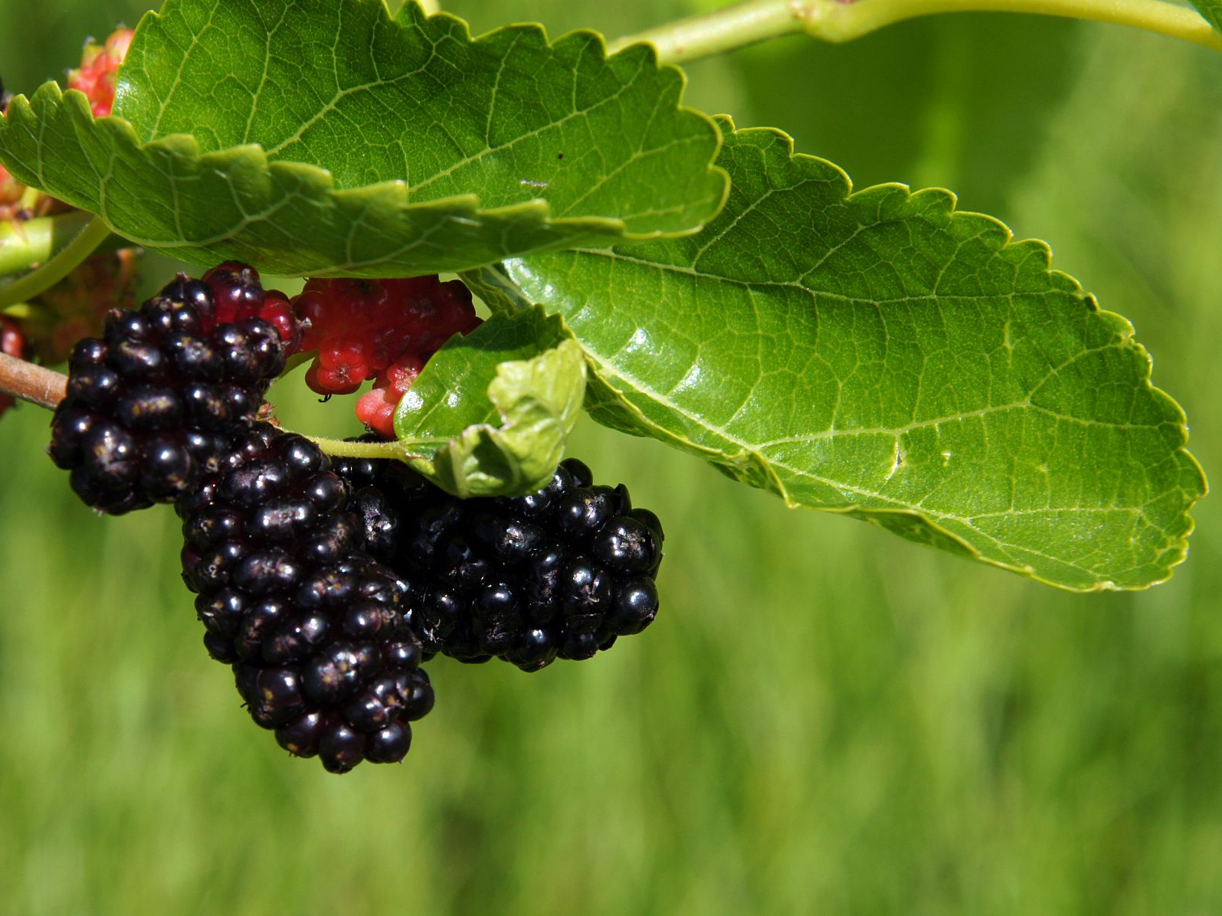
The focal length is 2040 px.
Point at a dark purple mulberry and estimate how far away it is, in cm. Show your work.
Location: (303, 601)
Edge pixels: (229, 440), (374, 760)
Apparent size = √((374 - 229)² + (760 - 440)²) = 351 px
Actual size ≈ 2.2 cm
Depth = focal length · actual size / apparent size = 2040 · 2.2 / 351 = 12.8 cm
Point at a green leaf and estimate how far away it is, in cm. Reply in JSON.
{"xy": [365, 138], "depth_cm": 13.4}
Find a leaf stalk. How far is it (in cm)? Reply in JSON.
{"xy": [29, 282], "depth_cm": 15.2}
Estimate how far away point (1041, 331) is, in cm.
14.3
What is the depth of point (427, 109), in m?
0.133
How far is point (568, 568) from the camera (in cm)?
13.9
